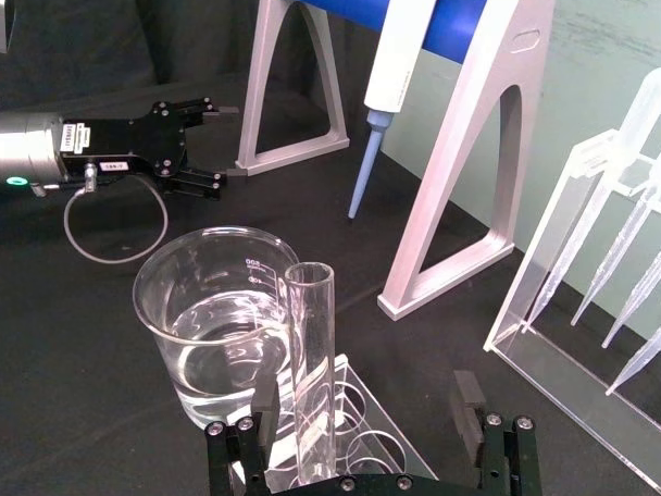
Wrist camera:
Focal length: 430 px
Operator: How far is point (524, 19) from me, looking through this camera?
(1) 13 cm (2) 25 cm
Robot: (2)
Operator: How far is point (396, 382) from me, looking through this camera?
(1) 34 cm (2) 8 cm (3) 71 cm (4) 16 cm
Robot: (1)
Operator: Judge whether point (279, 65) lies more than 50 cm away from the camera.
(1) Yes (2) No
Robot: (1)
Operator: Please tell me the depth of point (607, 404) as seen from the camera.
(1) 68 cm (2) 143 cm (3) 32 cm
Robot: (3)
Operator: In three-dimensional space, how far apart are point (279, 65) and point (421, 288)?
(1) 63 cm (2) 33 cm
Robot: (1)
